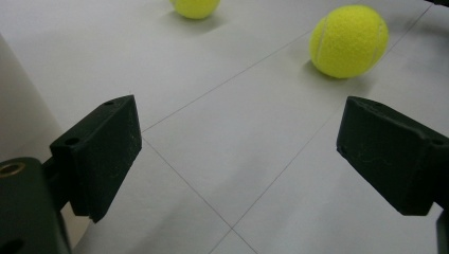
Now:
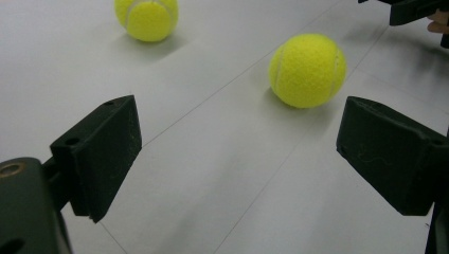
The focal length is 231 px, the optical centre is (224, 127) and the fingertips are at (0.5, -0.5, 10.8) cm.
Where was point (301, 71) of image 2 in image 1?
[346, 36]
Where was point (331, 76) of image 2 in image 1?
[375, 42]
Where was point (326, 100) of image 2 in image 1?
[368, 66]
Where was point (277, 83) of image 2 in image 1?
[320, 50]
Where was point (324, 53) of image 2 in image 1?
[368, 20]
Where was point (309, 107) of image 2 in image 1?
[349, 76]
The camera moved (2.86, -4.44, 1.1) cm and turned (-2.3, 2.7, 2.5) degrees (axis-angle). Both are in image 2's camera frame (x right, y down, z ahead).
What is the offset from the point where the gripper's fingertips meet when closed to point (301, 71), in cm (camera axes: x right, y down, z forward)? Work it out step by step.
In image 1: (346, 36)
Lens distortion: small
Without the rotation = (346, 36) rotated by (2.3, -2.7, -2.5) degrees = (330, 22)
Shift in y = 22 - 71 = -49 px
Pixels from centre = 22 - 127 = -105 px
Depth = (focal length · move down - pixels from centre · move ahead) / shift = (231 · (-4.44) - (-105) · 1.1) / (-49) = (-1025.64 - (-115.5)) / (-49) = -910.14 / (-49) = 18.6 cm
Right of the camera = (x - centre x) · depth / focal length = (301 - 224) · 18.6 / 231 = 6.2 cm
Down from the camera = (y - centre y) · depth / focal length = (71 - 127) · 18.6 / 231 = -4.5 cm
From the fingertips = (right, down, depth) - fingertips = (6.2, -4.5, 18.6) - (0.5, -0.5, 10.8) = (5.7, -4.0, 7.8) cm
Between the fingers? no
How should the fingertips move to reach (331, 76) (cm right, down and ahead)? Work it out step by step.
In image 1: (375, 42)
Lens distortion: small
Without the rotation = (375, 42) rotated by (2.3, -2.7, -2.5) degrees = (358, 28)
Shift in y = 28 - 76 = -48 px
Pixels from centre = 28 - 127 = -99 px
Depth = (focal length · move down - pixels from centre · move ahead) / shift = (231 · (-4.44) - (-99) · 1.1) / (-48) = (-1025.64 - (-108.9)) / (-48) = -916.74 / (-48) = 19.1 cm
Right of the camera = (x - centre x) · depth / focal length = (331 - 224) · 19.1 / 231 = 8.8 cm
Down from the camera = (y - centre y) · depth / focal length = (76 - 127) · 19.1 / 231 = -4.2 cm
From the fingertips = (right, down, depth) - fingertips = (8.8, -4.2, 19.1) - (0.5, -0.5, 10.8) = (8.3, -3.7, 8.3) cm
Between the fingers? no
